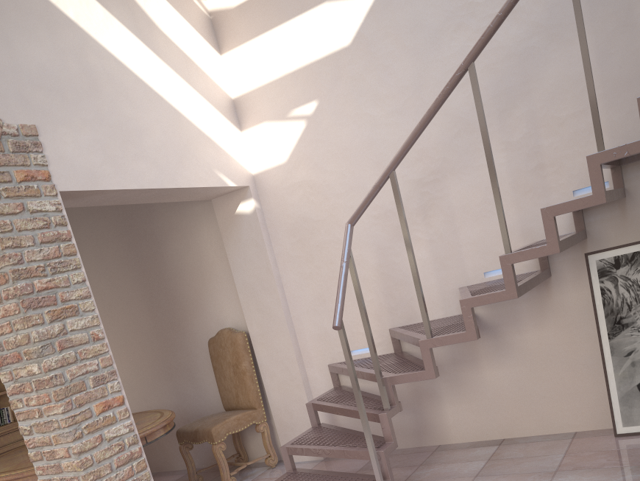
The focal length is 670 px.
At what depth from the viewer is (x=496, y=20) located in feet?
11.7

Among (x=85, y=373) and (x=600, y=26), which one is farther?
(x=600, y=26)

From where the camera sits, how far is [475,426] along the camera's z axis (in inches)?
185

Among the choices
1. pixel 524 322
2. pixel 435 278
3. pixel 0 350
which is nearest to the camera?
pixel 0 350

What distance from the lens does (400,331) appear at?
4578 mm

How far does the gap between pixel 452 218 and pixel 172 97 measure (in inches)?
80.5

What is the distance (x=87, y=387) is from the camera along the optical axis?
3547mm

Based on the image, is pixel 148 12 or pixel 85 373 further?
pixel 148 12

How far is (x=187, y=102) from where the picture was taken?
196 inches

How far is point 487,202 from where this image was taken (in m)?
4.57

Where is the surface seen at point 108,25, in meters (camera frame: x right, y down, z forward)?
(-1.28, -1.25, 4.52)

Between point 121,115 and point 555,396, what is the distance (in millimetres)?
3317

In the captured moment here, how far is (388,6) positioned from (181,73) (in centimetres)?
145

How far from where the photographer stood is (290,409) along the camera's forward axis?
537 centimetres

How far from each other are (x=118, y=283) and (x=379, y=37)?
315 cm

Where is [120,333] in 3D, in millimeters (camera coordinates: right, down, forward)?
(-1892, 866, 6344)

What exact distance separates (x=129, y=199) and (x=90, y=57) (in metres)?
0.84

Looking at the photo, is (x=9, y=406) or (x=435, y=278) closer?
(x=435, y=278)

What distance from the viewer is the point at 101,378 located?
3634 millimetres

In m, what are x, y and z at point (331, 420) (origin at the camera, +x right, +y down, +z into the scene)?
(0.09, 1.45, 5.29)

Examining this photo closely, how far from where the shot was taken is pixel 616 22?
4158 millimetres

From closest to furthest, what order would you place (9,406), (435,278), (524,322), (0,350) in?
(0,350)
(524,322)
(435,278)
(9,406)

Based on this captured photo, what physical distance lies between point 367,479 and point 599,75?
8.95 ft
